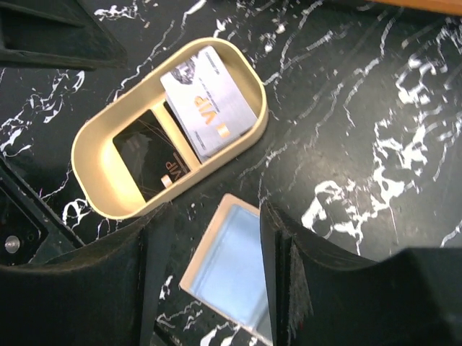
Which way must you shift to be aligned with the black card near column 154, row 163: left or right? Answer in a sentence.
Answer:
Relative to the gripper, the black card near column 154, row 163 is on the left.
